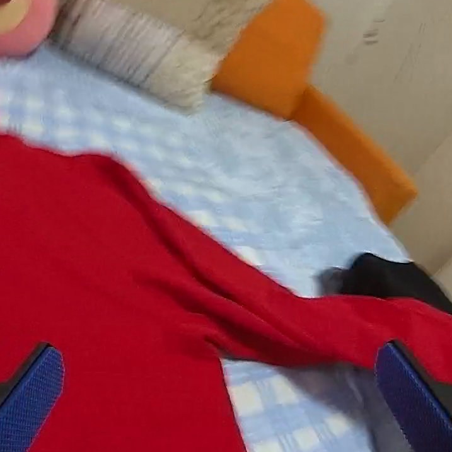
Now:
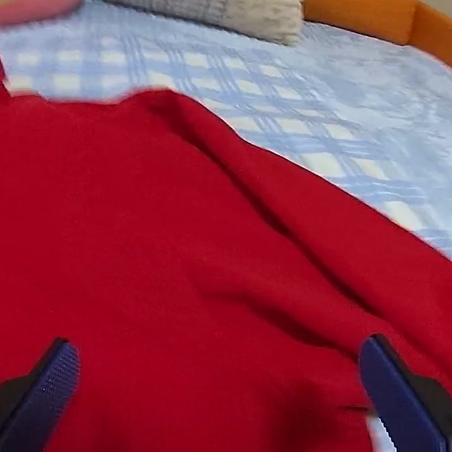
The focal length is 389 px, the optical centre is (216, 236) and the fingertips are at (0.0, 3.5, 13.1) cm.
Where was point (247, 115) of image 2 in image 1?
[151, 177]
